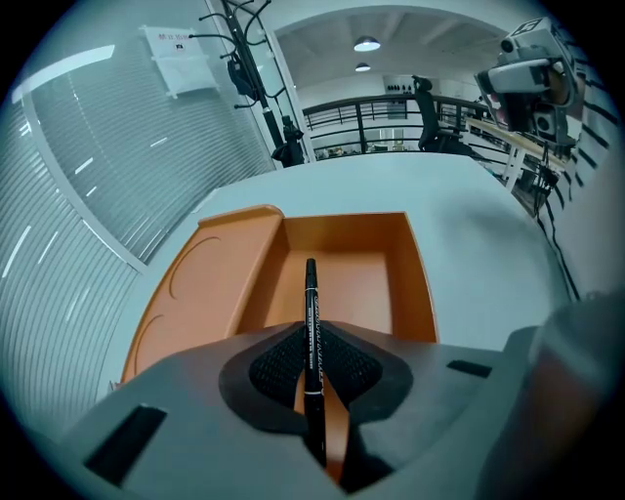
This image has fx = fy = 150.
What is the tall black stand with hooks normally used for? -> Hanging coats and bags
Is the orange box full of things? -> No, it looks empty.
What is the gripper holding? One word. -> Pen
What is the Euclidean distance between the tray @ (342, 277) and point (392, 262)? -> About 5.7 cm.
